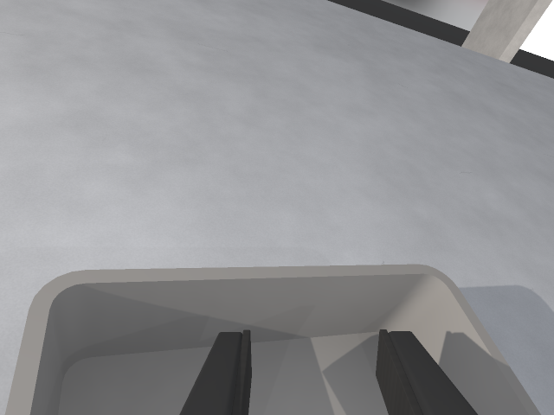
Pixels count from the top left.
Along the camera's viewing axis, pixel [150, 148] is 221 millimetres out.
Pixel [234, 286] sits 119 millimetres from the camera.
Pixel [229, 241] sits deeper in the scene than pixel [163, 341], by 55 millimetres.
